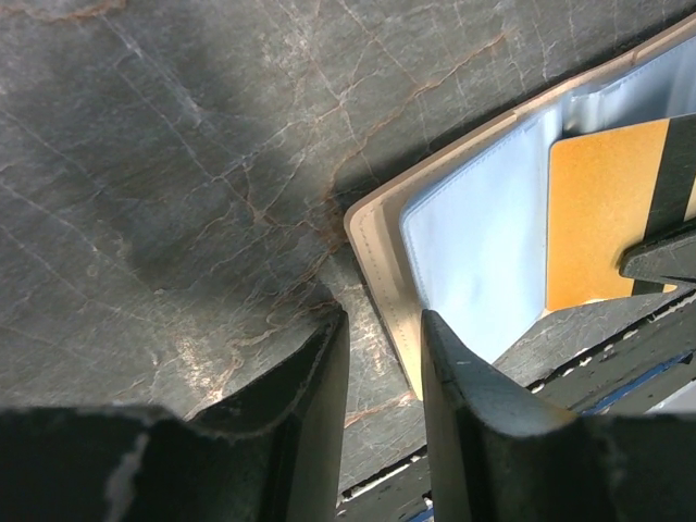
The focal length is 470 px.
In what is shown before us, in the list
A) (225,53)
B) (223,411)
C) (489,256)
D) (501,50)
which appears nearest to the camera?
(223,411)

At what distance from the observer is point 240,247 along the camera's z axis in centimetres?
12.4

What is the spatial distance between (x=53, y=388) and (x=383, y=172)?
0.101m

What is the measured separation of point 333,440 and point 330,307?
52 millimetres

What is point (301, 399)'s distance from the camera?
0.081 m

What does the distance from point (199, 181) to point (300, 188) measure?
2.4 centimetres

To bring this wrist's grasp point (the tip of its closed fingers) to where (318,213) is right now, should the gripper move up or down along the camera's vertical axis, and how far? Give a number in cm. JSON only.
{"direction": "up", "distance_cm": 3.2}

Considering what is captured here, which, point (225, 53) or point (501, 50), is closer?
point (225, 53)

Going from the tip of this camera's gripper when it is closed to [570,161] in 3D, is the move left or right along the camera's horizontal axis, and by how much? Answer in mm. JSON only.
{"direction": "right", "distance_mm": 58}

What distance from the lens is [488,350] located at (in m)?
0.181

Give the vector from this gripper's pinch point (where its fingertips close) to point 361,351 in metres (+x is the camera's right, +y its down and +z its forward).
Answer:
(-0.006, 0.013, 0.016)

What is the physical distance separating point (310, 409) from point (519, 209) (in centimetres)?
10.1

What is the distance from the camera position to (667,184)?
149 millimetres

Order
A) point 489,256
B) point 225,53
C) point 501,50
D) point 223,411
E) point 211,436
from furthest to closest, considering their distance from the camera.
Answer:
point 489,256 → point 501,50 → point 225,53 → point 223,411 → point 211,436

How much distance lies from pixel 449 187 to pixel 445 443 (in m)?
0.069

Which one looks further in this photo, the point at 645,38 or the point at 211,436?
the point at 645,38

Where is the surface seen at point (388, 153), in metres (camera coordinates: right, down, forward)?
(0.011, -0.029, 0.125)

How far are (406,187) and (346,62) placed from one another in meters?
0.034

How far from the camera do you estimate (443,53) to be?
0.116 m

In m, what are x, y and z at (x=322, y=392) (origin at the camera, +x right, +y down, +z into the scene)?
(-0.005, 0.024, 0.088)

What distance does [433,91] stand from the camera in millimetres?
120

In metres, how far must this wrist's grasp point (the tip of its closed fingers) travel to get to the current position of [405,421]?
0.075

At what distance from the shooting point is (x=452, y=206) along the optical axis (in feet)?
0.427

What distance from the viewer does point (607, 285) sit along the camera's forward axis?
18.2cm

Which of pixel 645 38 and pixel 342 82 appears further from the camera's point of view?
pixel 645 38

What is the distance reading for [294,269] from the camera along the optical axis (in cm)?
13.4

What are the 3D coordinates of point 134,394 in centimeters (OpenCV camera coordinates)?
(-5.9, 3.7, 13.5)
